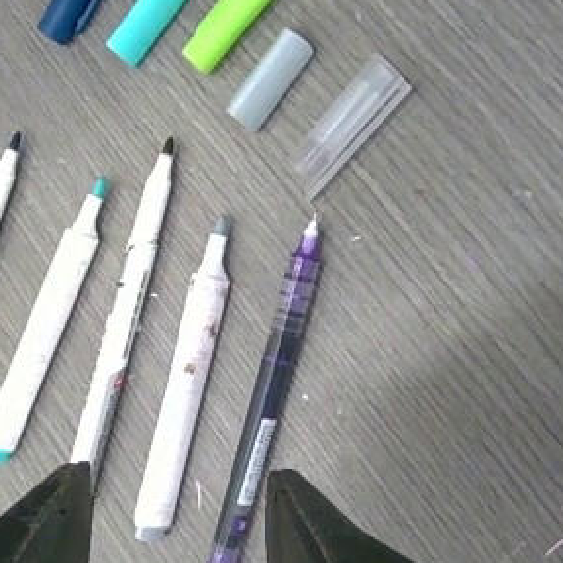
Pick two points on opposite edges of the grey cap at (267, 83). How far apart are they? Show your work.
Actual size ≈ 3.0 cm
Edge pixels: (239, 122), (302, 36)
Size in the image = √((302 − 239)² + (122 − 36)²) = 107 px
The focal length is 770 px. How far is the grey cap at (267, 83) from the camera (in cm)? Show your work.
Distance = focal length × actual size / size in the image = 770 × 3.0 / 107 = 21.6 cm
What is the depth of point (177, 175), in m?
0.26
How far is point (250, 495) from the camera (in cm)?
24.9
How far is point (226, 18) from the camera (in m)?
0.24
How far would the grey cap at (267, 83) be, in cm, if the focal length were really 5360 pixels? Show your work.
Distance = focal length × actual size / size in the image = 5360 × 3.0 / 107 = 150.3 cm
